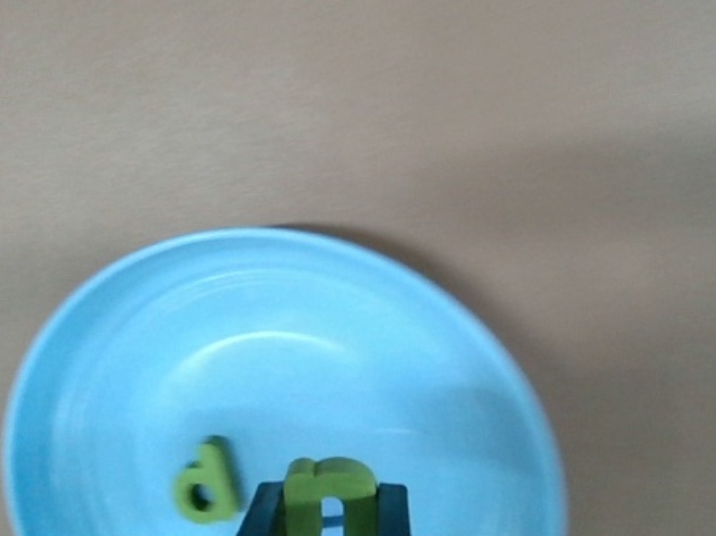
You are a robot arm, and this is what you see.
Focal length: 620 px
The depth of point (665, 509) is 21.3 cm.
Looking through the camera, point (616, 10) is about 19.3 cm away.
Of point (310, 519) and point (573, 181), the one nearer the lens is point (310, 519).
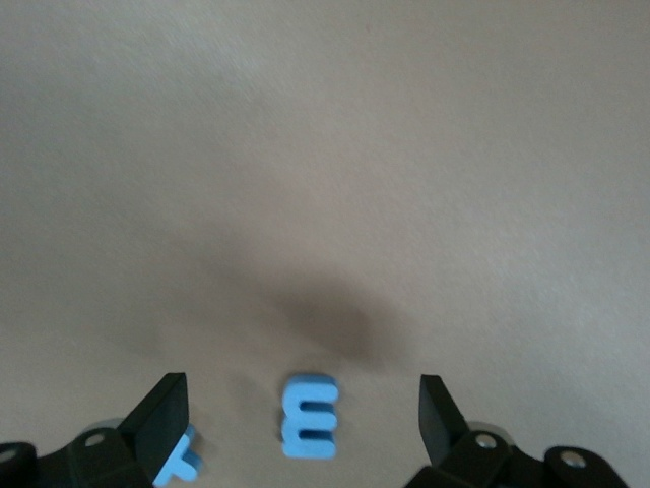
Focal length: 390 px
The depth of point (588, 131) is 15.8 cm.
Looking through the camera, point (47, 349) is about 17.6 cm away.
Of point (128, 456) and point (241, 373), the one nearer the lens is point (128, 456).
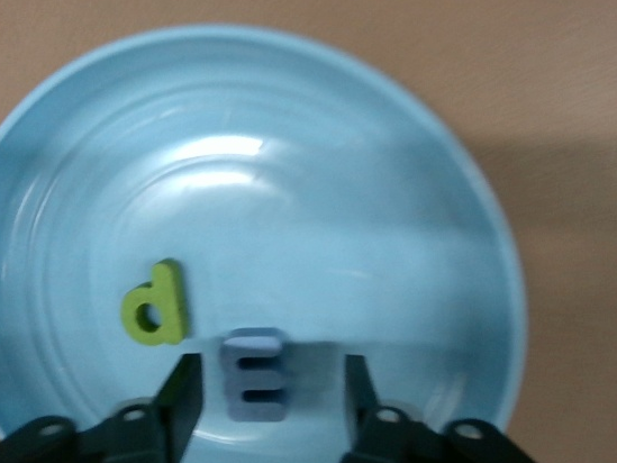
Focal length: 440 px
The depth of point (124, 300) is 16.5 cm.
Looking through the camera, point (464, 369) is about 15.4 cm away.
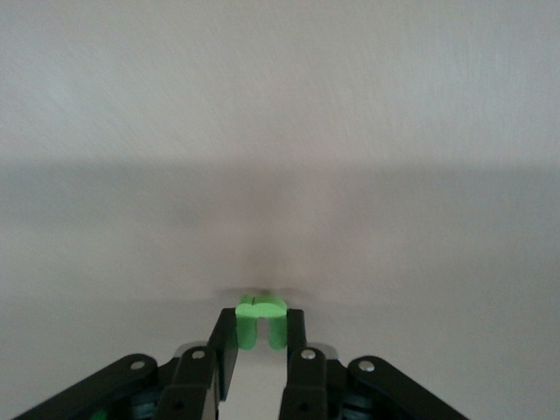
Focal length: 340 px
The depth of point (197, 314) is 16.9 cm.
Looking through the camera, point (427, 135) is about 14.9 cm away.
